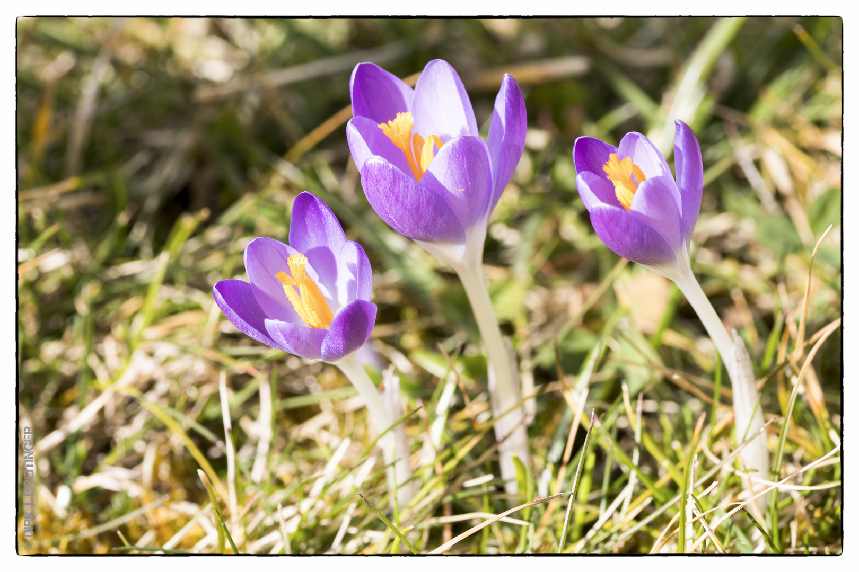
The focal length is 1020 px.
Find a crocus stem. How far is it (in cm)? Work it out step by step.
Pixel: (734, 371)
Opposite edges: (688, 267), (763, 503)
Apparent size = sqrt((763 - 688)**2 + (503 - 267)**2) = 248 px
Real size ~ 6.6 cm
Depth = focal length * real size / apparent size = 1020 * 6.6 / 248 = 27.1 cm
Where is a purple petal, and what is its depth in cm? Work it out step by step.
Pixel: (507, 135)
Opposite edges: (491, 211), (512, 77)
Apparent size = sqrt((512 - 491)**2 + (211 - 77)**2) = 136 px
Real size ~ 3.4 cm
Depth = focal length * real size / apparent size = 1020 * 3.4 / 136 = 25.5 cm
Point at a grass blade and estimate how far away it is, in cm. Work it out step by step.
Pixel: (576, 483)
Opposite edges: (559, 553), (594, 411)
Apparent size = sqrt((594 - 559)**2 + (553 - 411)**2) = 146 px
Real size ~ 3.9 cm
Depth = focal length * real size / apparent size = 1020 * 3.9 / 146 = 27.2 cm
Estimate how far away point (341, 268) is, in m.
0.268
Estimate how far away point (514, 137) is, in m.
0.255
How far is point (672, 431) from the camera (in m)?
0.328
